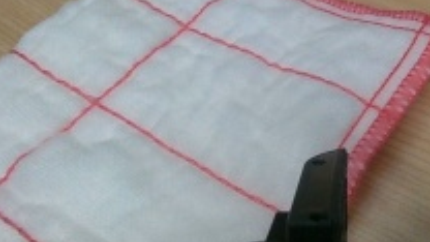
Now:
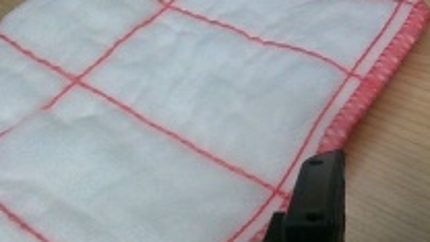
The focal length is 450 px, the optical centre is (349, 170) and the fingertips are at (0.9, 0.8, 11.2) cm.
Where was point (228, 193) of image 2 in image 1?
[248, 223]
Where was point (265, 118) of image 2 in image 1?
[285, 147]
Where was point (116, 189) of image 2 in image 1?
[137, 217]
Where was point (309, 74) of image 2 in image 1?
[328, 103]
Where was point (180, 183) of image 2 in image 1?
[201, 211]
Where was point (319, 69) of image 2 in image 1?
[338, 98]
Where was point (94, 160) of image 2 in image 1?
[114, 186]
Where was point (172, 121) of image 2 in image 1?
[192, 147]
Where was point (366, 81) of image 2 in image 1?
[385, 113]
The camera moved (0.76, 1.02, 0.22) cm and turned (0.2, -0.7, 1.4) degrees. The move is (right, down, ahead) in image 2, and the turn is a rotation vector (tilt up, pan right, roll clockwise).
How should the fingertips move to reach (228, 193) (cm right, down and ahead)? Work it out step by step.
In image 1: (248, 223)
Lens distortion: small
With the camera's turn undone = (248, 223) rotated by (-0.2, 0.7, -1.4) degrees = (255, 227)
Parallax in y = 227 - 193 = 34 px
Pixels from centre = 227 - 170 = 57 px
Depth = (focal length * move down - pixels from centre * move ahead) / parallax = (450 * 1.02 - 57 * 0.22) / 34 = (459 - 12.54) / 34 = 446.46 / 34 = 13.1 cm
Right of the camera = (x - centre x) * depth / focal length = (228 - 349) * 13.1 / 450 = -3.5 cm
Down from the camera = (y - centre y) * depth / focal length = (193 - 170) * 13.1 / 450 = 0.7 cm
From the fingertips = (right, down, depth) - fingertips = (-3.5, 0.7, 13.1) - (0.9, 0.8, 11.2) = (-4.4, -0.1, 1.9) cm
Would closing now pinch that exact spot? no
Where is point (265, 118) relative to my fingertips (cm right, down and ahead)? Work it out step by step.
In image 1: (285, 147)
Lens distortion: small
With the camera's turn undone = (285, 147) rotated by (-0.2, 0.7, -1.4) degrees = (290, 150)
Parallax in y = 150 - 118 = 32 px
Pixels from centre = 150 - 170 = -20 px
Depth = (focal length * move down - pixels from centre * move ahead) / parallax = (450 * 1.02 - (-20) * 0.22) / 32 = (459 - (-4.4)) / 32 = 463.4 / 32 = 14.5 cm
Right of the camera = (x - centre x) * depth / focal length = (265 - 349) * 14.5 / 450 = -2.7 cm
Down from the camera = (y - centre y) * depth / focal length = (118 - 170) * 14.5 / 450 = -1.7 cm
From the fingertips = (right, down, depth) - fingertips = (-2.7, -1.7, 14.5) - (0.9, 0.8, 11.2) = (-3.6, -2.5, 3.3) cm
Would closing now pinch that exact spot? no
